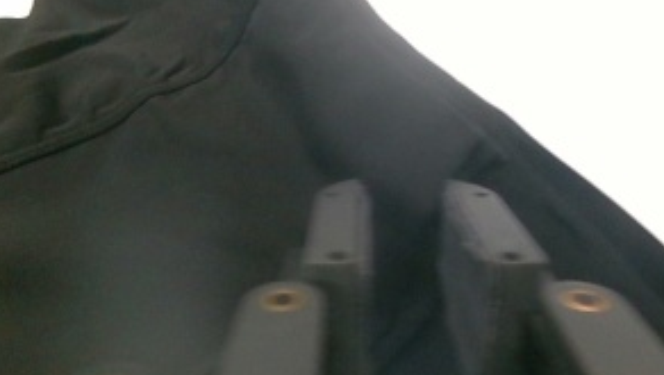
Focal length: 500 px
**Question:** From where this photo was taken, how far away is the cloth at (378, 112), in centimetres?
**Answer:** 16.5cm, roughly.

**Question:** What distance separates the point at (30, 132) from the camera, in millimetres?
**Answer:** It's 207mm away.

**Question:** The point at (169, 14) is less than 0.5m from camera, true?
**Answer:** Yes.

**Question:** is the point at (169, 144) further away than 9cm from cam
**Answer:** Yes.

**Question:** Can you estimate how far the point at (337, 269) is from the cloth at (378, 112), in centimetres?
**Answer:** About 9.9cm.

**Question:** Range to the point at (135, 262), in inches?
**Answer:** About 6.3in.

